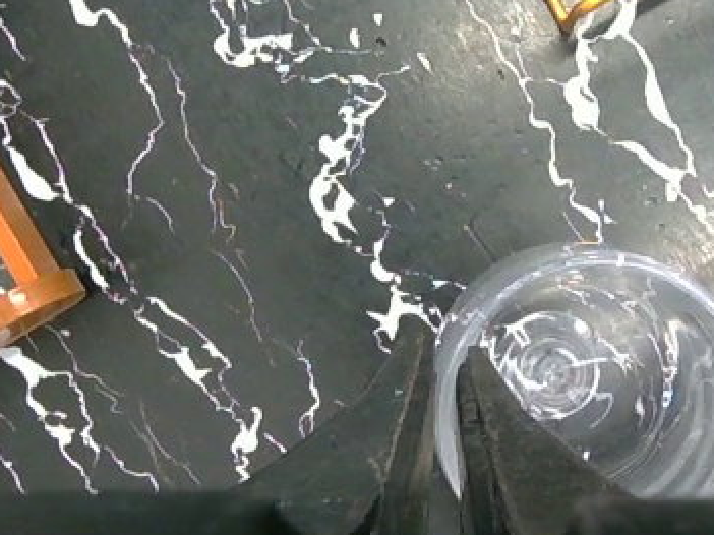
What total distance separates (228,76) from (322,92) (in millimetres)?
38

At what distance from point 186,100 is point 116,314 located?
93 mm

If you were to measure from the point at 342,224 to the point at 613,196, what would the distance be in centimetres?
10.8

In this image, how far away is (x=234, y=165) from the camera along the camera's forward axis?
1.076 feet

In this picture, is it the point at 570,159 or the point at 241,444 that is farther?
the point at 241,444

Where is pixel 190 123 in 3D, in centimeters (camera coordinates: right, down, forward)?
(-6.6, -5.8, 32.9)

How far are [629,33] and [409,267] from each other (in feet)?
0.408

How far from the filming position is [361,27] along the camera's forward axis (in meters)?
0.312

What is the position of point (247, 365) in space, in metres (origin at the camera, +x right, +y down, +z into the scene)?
(-0.044, 0.040, 0.339)

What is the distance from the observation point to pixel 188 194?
333mm

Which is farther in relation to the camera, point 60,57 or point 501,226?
point 60,57

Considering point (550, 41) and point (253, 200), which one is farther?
point (253, 200)

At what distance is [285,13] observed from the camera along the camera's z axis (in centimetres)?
31.6

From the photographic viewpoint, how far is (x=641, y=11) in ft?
0.958

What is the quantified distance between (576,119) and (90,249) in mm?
205

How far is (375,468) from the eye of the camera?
3.49 inches

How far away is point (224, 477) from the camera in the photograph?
1.139ft

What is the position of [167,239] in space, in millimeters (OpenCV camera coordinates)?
(-76, -12, 337)

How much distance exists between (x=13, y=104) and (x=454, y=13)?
0.183 m

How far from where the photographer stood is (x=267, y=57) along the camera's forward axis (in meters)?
0.320

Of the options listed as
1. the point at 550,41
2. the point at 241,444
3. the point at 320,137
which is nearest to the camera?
the point at 550,41

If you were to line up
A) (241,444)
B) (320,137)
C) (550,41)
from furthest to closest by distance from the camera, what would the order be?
(241,444) > (320,137) > (550,41)

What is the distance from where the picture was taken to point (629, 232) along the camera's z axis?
0.304 meters
